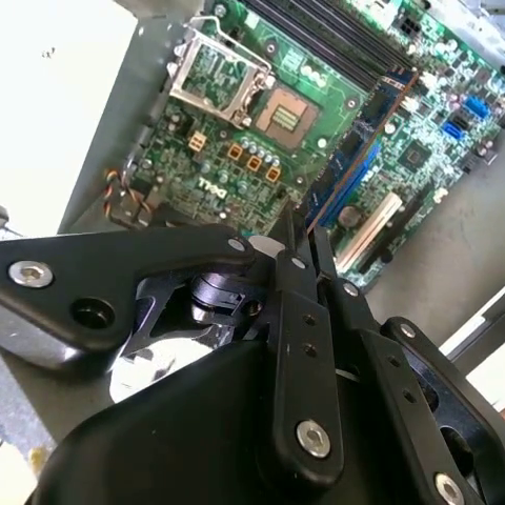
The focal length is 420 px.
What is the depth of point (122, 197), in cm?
31.8
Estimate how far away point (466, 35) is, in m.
0.314
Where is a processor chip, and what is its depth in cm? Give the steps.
Location: (287, 116)
Endpoints: (273, 139), (299, 96)
Size in pixels = √((299 - 273)² + (139 - 96)²) = 50 px
Physical size ≈ 3.9 cm
Distance = focal length · physical size / size in pixels = 420 · 3.9 / 50 = 32.8 cm
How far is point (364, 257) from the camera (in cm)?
39.9
